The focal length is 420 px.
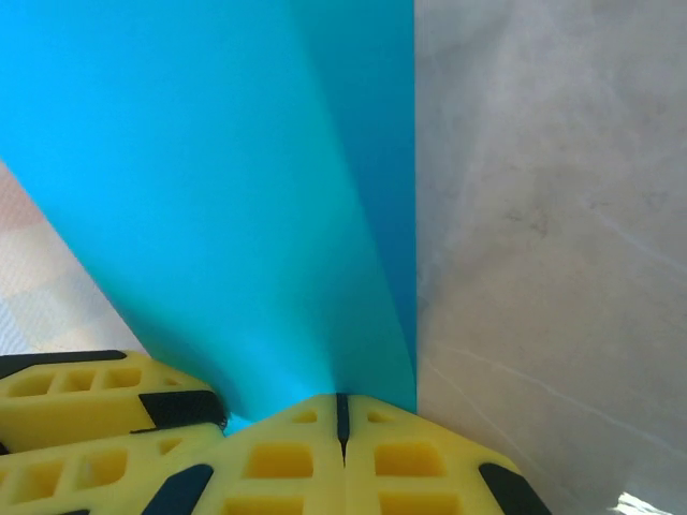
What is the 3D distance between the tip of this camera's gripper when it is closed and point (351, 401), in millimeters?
10

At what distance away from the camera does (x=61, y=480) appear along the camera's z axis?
3.58 inches

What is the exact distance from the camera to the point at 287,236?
0.080m

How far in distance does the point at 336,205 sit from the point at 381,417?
4.1 centimetres

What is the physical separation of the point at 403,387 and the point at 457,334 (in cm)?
1.9

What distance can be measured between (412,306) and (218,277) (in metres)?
0.050

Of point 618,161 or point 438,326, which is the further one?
point 438,326

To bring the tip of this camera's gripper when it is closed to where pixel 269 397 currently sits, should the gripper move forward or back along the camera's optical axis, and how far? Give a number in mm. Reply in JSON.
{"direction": "forward", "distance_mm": 17}

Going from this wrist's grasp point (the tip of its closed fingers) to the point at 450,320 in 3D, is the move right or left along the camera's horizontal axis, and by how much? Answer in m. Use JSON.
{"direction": "right", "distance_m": 0.016}

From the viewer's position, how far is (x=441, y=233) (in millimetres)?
62

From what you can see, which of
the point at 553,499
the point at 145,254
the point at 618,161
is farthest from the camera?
the point at 145,254

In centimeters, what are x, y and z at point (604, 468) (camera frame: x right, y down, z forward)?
(3.9, 3.1, 6.1)

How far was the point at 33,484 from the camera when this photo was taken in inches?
3.62

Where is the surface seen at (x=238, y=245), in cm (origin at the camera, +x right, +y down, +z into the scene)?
(-2.1, -0.3, 9.0)

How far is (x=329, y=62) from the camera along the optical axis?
60 mm

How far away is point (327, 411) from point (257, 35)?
67 millimetres

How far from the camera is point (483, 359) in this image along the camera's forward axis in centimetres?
6.7

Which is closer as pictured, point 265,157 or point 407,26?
point 407,26

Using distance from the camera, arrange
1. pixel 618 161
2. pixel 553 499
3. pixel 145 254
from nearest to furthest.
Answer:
1. pixel 618 161
2. pixel 553 499
3. pixel 145 254

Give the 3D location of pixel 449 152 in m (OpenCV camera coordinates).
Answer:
(0.015, -0.014, 0.057)

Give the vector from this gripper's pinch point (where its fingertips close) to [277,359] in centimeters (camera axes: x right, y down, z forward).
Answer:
(-1.6, -1.1, 0.7)

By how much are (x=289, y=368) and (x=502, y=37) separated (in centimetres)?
7.8

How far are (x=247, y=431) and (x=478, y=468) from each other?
38 millimetres

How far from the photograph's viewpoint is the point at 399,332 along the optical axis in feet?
0.245

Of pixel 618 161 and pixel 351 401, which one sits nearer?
pixel 618 161

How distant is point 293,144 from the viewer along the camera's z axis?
7.0 cm

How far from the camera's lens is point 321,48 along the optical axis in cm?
6.0
